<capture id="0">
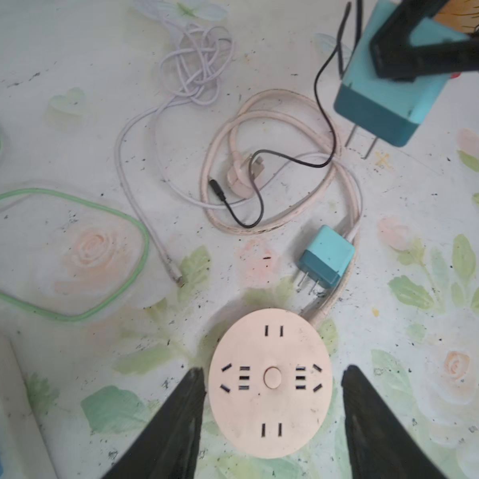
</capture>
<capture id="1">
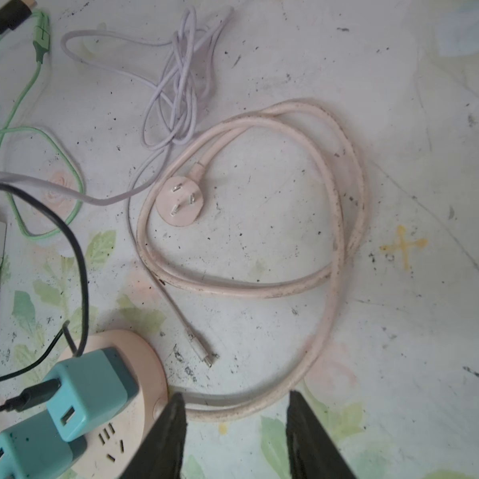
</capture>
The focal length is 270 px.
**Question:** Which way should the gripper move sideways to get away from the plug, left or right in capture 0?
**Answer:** left

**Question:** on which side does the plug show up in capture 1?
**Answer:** left

